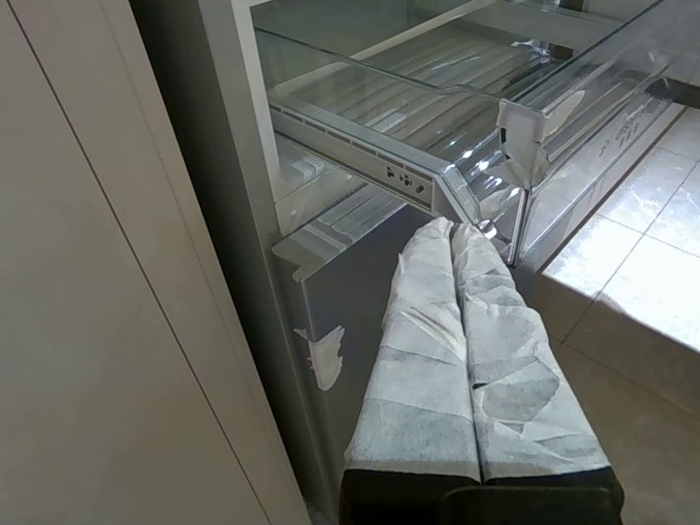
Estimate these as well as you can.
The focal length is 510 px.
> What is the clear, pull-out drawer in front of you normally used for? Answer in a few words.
Storing food
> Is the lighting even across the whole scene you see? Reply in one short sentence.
No, the floor on the right is brightly lit while the left side is dim.
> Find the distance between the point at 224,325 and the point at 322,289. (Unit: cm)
about 12.2 centimeters
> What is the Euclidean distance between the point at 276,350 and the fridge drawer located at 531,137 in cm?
about 41.0 centimeters
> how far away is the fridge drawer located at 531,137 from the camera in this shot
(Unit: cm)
about 31.6 centimeters
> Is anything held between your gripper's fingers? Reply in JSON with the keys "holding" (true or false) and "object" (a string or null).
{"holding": false, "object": null}
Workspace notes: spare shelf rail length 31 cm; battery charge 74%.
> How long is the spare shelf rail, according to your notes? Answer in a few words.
31 cm
